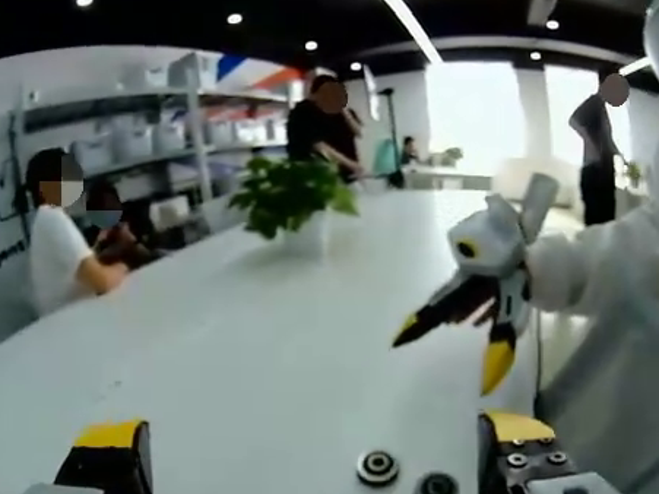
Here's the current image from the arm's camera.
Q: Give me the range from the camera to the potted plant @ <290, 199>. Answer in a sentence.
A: The distance between the lens and the potted plant @ <290, 199> is 82.2 cm.
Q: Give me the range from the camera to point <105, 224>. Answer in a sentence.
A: The distance between the lens and point <105, 224> is 137.9 cm.
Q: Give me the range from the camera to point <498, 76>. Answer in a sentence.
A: The distance between the lens and point <498, 76> is 387.9 cm.
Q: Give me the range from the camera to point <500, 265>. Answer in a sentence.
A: The distance between the lens and point <500, 265> is 28.2 cm.
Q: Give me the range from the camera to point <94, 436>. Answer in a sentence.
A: The distance between the lens and point <94, 436> is 6.6 cm.
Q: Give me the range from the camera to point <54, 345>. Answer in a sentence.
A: The distance between the lens and point <54, 345> is 49.5 cm.
